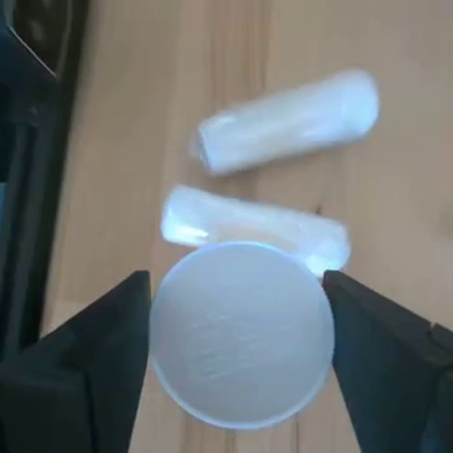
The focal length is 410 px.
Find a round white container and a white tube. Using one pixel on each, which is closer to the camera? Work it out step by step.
Round white container: at (240, 313), depth ≈ 8.8 cm
White tube: at (313, 117), depth ≈ 17.0 cm
Comparison: 8.8 < 17.0
Closer to the camera: round white container
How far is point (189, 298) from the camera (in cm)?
9.0
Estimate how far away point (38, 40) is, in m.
0.174
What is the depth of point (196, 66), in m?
0.205
